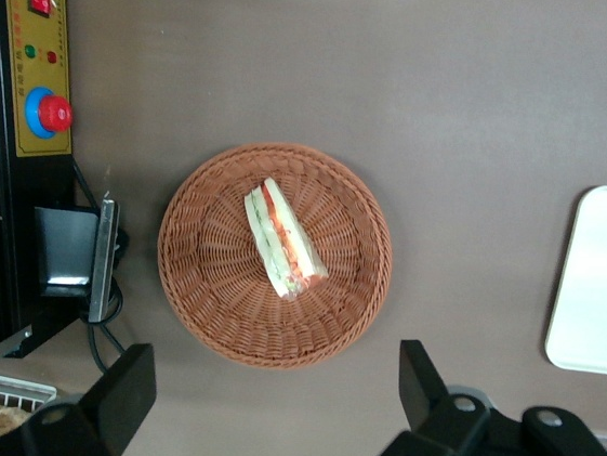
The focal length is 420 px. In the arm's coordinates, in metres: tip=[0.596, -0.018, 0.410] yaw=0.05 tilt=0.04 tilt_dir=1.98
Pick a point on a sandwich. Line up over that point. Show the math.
Sandwich: pixel (281, 238)
Where the gripper would land: (325, 209)
Gap right in the image ~ -0.048 m
Gap up in the image ~ -0.023 m
Image right, in the arm's axes = (cos(yaw), sin(yaw)) = (cos(0.05), sin(0.05)) = (0.999, 0.050)
Image up, in the arm's axes = (-sin(yaw), cos(yaw)) = (-0.050, 0.999)
Move = gap right * image right + gap up * image up = -0.048 * (0.999, 0.050) + (-0.023) * (-0.050, 0.999) = (-0.047, -0.025) m
Target = tip + move = (0.596, -0.018) + (-0.047, -0.025) = (0.549, -0.043) m
Length of the move = sqrt((-0.047)**2 + (-0.025)**2) = 0.053 m
Already lined up (within 0.02 m)? 0.053 >= 0.02, so no
